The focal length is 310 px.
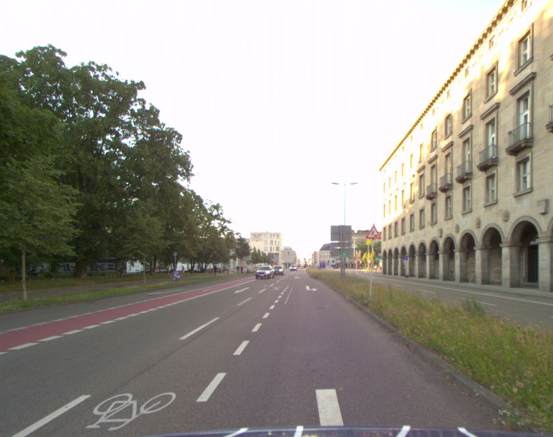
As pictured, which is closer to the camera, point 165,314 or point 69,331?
point 69,331

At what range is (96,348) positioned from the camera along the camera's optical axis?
22.0ft

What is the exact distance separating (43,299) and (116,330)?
11.2 meters

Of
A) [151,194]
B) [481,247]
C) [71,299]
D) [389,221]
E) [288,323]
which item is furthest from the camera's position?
[389,221]

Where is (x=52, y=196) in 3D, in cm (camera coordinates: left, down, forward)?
(1016, -84, 1563)

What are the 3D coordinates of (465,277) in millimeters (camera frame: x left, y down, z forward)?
(-17776, 5537, 27759)

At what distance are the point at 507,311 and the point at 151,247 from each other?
24015mm

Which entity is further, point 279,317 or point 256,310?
point 256,310

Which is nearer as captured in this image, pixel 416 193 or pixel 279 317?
pixel 279 317

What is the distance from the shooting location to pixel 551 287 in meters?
17.1

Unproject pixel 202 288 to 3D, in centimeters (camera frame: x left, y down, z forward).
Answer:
(569, 560, 2463)

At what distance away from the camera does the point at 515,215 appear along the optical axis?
68.8 ft

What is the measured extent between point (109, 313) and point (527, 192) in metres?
24.6

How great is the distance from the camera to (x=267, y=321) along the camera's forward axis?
30.0ft

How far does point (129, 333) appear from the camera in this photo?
8.21 metres

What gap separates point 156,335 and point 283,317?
382 centimetres

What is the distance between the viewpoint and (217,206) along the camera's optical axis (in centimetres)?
6358

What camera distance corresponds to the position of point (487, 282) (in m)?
24.1

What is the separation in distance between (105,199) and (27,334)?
18274 millimetres

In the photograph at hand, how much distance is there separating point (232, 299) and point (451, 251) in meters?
25.9

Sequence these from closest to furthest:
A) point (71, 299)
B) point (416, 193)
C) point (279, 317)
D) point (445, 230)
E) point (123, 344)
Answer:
point (123, 344), point (279, 317), point (71, 299), point (445, 230), point (416, 193)

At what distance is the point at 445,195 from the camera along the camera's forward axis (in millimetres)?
32278

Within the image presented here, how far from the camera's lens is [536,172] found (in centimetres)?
1938
